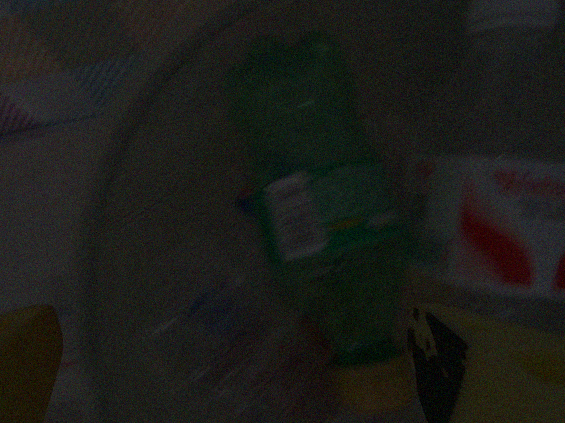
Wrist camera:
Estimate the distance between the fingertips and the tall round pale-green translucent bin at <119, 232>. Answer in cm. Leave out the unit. 9
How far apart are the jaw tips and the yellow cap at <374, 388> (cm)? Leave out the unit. 10
